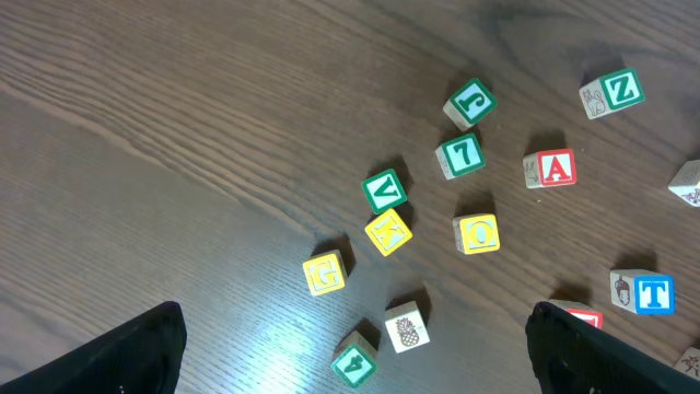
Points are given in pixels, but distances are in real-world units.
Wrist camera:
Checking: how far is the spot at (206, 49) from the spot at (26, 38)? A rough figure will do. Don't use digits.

nineteen centimetres

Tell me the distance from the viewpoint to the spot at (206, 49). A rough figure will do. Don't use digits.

thirty-five centimetres

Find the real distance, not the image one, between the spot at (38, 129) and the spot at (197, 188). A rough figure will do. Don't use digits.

eighteen centimetres

